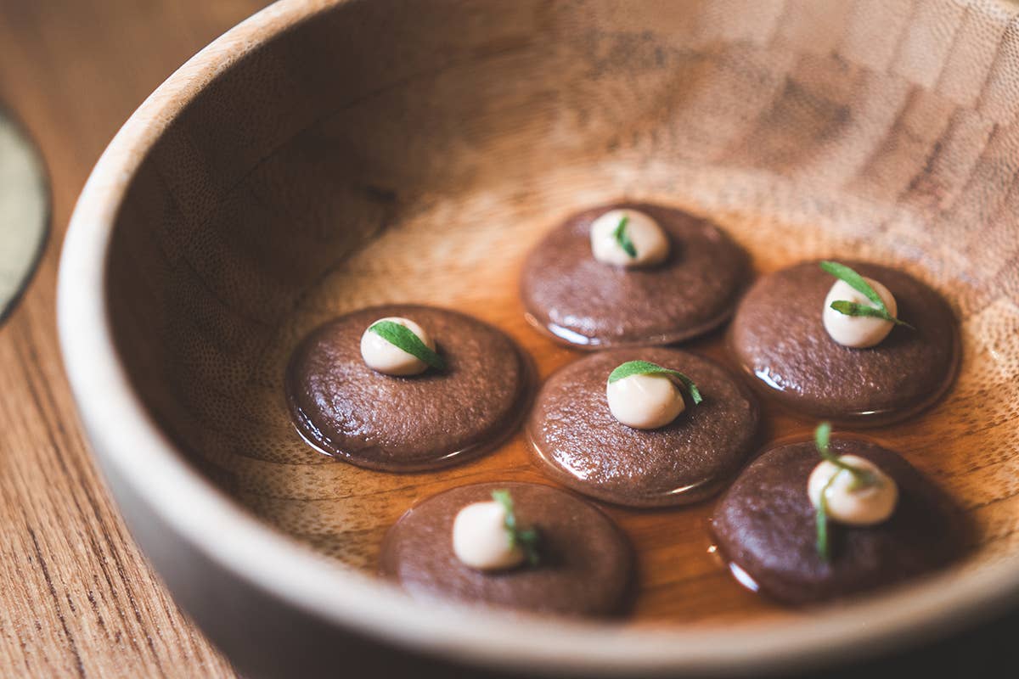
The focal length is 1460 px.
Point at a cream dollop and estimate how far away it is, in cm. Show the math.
Pixel: (852, 496)
Endpoints: (809, 479), (895, 505)
Size in the image = √((895 − 809)² + (505 − 479)²) = 90 px
True size ≈ 1.5 cm
Distance from the camera = focal length × true size / size in the image = 1460 × 1.5 / 90 = 24.3 cm
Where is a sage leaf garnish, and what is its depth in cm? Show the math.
Pixel: (842, 466)
Endpoints: (827, 560), (830, 423)
Size in the image = √((830 − 827)² + (560 − 423)²) = 137 px
True size ≈ 2.3 cm
Distance from the camera = focal length × true size / size in the image = 1460 × 2.3 / 137 = 24.5 cm
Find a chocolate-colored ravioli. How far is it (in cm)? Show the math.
Pixel: (538, 588)
Endpoints: (383, 544), (632, 564)
Size in the image = √((632 − 383)² + (564 − 544)²) = 250 px
True size ≈ 4.4 cm
Distance from the camera = focal length × true size / size in the image = 1460 × 4.4 / 250 = 25.7 cm
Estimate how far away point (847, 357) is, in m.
0.292
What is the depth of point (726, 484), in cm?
27.8
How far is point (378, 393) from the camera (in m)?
0.287
